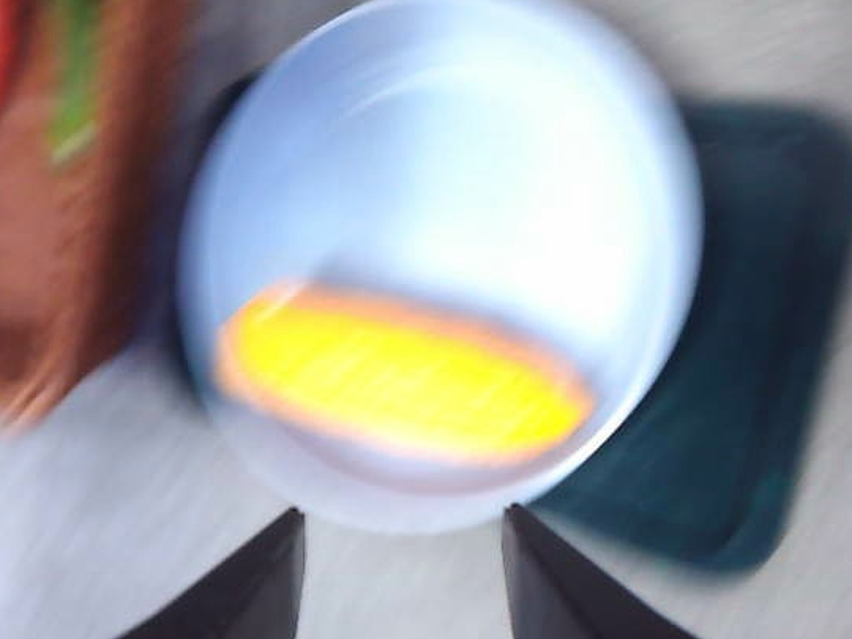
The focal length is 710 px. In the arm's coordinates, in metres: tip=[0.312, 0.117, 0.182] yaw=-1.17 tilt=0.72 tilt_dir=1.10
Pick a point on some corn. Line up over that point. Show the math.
Corn: at (406, 376)
Where the gripper would land: (607, 501)
Offset right in the image ≈ -0.056 m
Offset up in the image ≈ 0.042 m
Image right, in the arm's axes = (cos(yaw), sin(yaw)) = (cos(-1.17), sin(-1.17)) = (0.390, -0.921)
Image up, in the arm's axes = (-sin(yaw), cos(yaw)) = (0.921, 0.390)
Move = offset right × image right + offset up × image up = -0.056 × (0.390, -0.921) + 0.042 × (0.921, 0.390) = (0.017, 0.068) m
Goal = tip + move = (0.312, 0.117) + (0.017, 0.068) = (0.329, 0.185) m
Distance to move = √(0.017² + 0.068²) = 0.070 m
Already lined up (within 0.02 m)? 0.070 ≥ 0.02, so no
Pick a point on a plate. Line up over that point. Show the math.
Plate: at (469, 171)
Where the gripper would land: (607, 501)
Offset right in the image ≈ -0.046 m
Offset up in the image ≈ 0.126 m
Image right, in the arm's axes = (cos(yaw), sin(yaw)) = (cos(-1.17), sin(-1.17)) = (0.390, -0.921)
Image up, in the arm's axes = (-sin(yaw), cos(yaw)) = (0.921, 0.390)
Move = offset right × image right + offset up × image up = -0.046 × (0.390, -0.921) + 0.126 × (0.921, 0.390) = (0.098, 0.092) m
Goal = tip + move = (0.312, 0.117) + (0.098, 0.092) = (0.410, 0.209) m
Distance to move = √(0.098² + 0.092²) = 0.134 m
Already lined up (within 0.02 m)? 0.134 ≥ 0.02, so no
